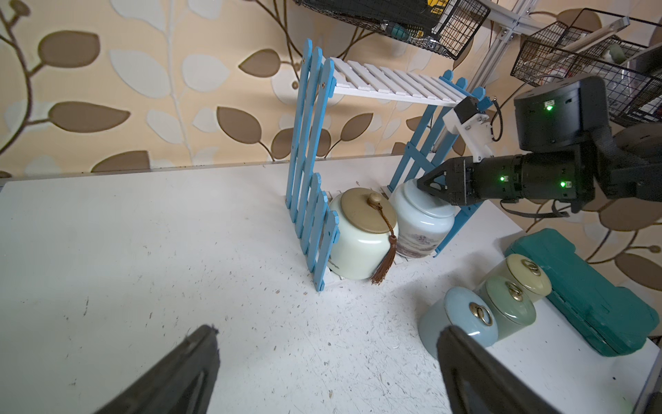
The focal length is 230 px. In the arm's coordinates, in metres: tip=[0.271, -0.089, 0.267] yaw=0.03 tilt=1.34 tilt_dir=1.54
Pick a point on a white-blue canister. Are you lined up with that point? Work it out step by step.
White-blue canister: at (422, 222)
Where the gripper would land if it went straight down: below the image
Gap right in the image: about 0.197 m
Gap up in the image: about 0.245 m
Image right, in the arm's axes = (cos(yaw), sin(yaw)) = (cos(0.03), sin(0.03)) = (1.000, 0.030)
Image up, in the arm's axes = (-sin(yaw), cos(yaw)) = (-0.030, 1.000)
Move = gap right * image right + gap up * image up = 0.197 * (1.000, 0.030) + 0.245 * (-0.030, 1.000) = (0.190, 0.251) m
New position = tip + move = (0.271, -0.089) + (0.190, 0.251) = (0.461, 0.162) m
Distance to move = sqrt(0.190^2 + 0.251^2) = 0.315 m
Lined up (within 0.02 m)? 0.315 >= 0.02, so no
